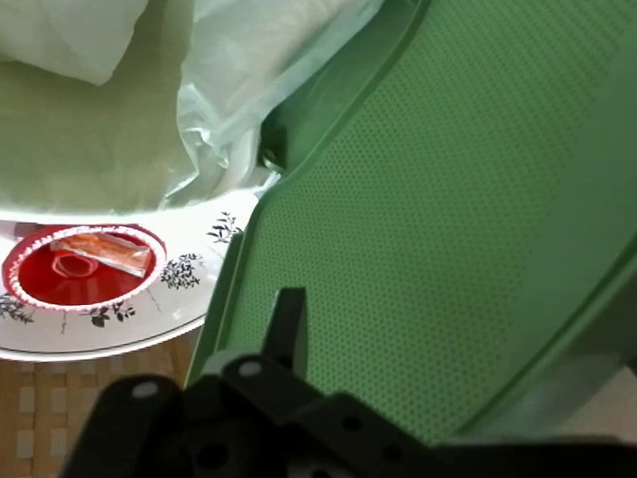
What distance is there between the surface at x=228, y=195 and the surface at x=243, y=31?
87mm
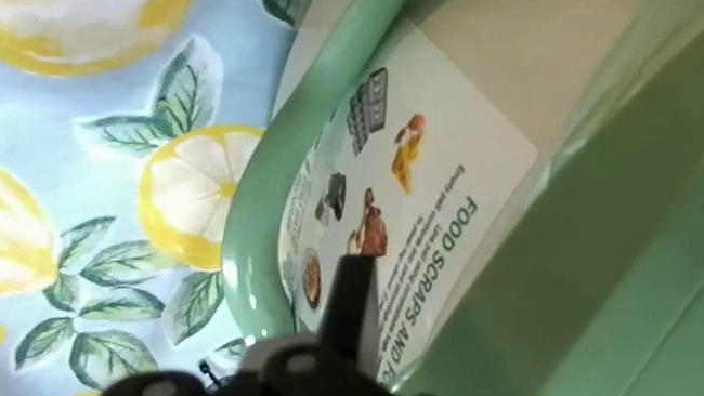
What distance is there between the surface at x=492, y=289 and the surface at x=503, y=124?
46mm
